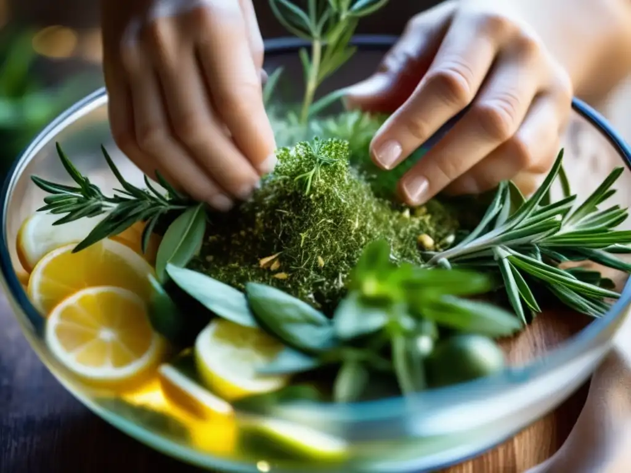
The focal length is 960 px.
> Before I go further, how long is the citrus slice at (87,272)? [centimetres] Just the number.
5.7
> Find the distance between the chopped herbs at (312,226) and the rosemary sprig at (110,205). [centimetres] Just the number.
10.2
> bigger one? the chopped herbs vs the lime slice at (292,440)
chopped herbs
